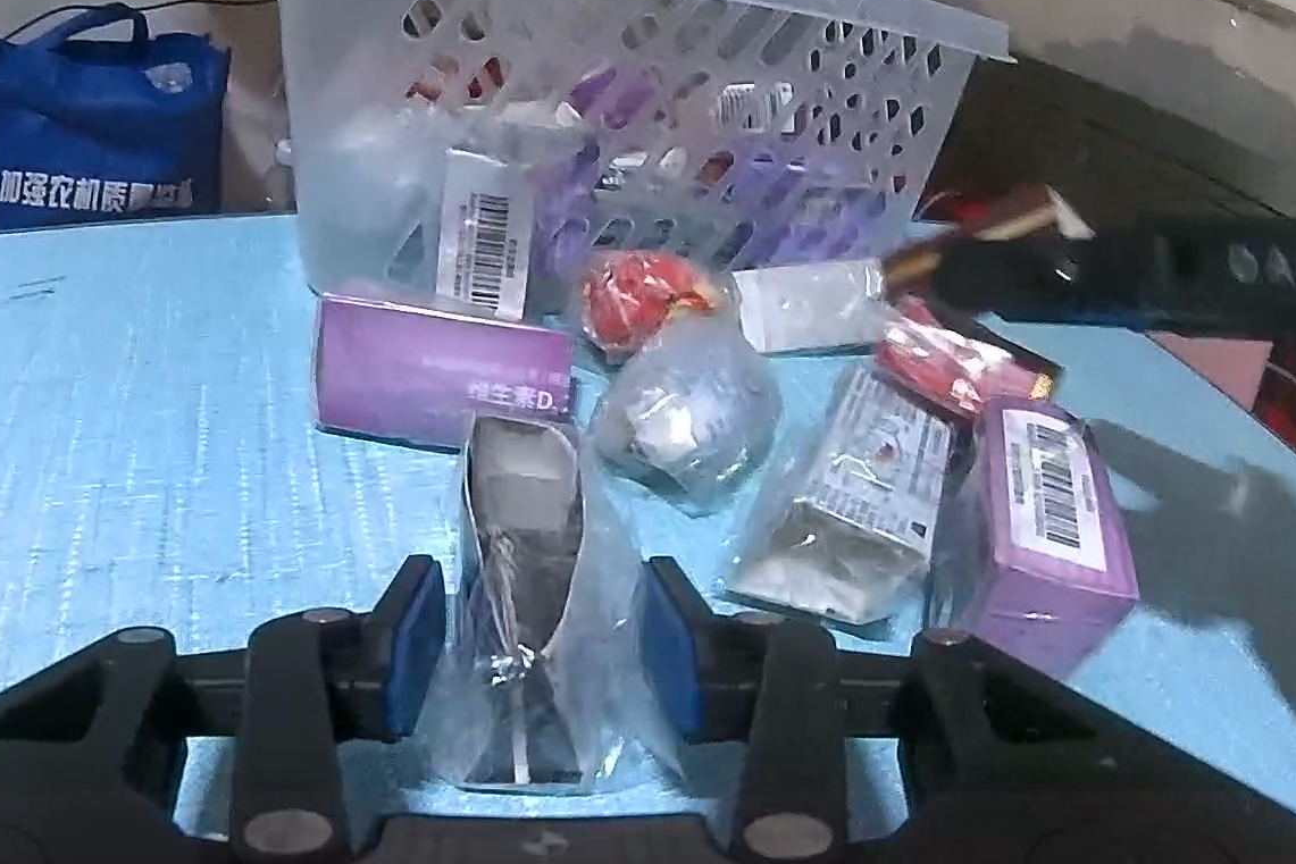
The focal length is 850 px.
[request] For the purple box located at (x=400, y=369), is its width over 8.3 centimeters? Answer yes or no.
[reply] no
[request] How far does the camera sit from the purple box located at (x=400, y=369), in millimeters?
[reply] 208 millimeters
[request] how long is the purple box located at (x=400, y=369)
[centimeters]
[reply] 6.5 centimeters
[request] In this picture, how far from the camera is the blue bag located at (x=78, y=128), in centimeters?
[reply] 66.0 centimeters
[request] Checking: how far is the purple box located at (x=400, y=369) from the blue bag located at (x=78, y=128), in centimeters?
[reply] 63.2 centimeters
